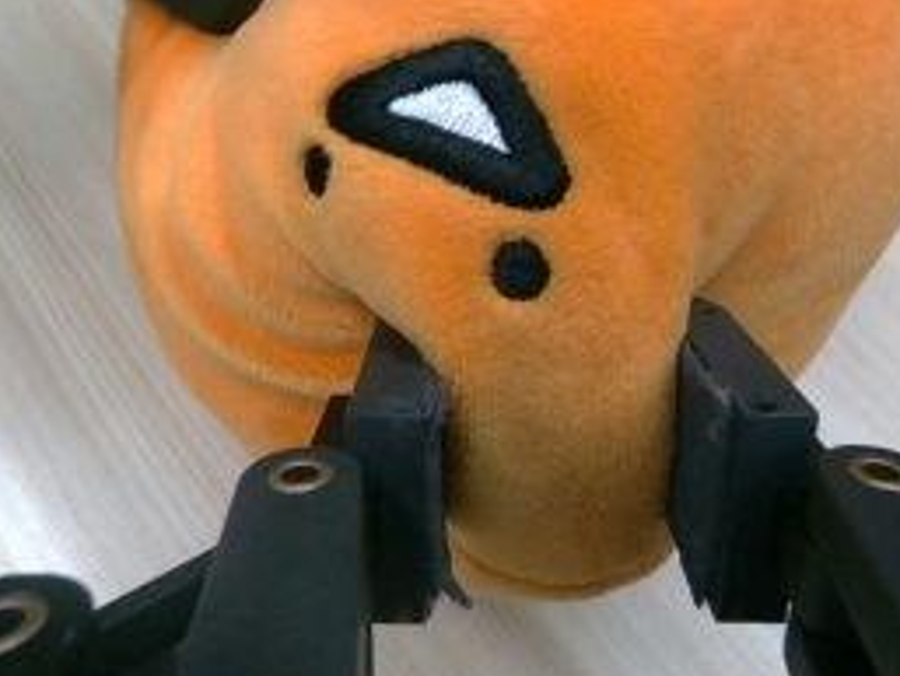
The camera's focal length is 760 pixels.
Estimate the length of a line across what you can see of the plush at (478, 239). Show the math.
Actual size ≈ 11.0 cm
Opposite edges: (131, 239), (887, 239)
Apparent size = 887 - 131 = 756 px
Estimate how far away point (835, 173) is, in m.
0.09
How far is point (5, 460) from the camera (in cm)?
16.9
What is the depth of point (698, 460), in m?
0.08
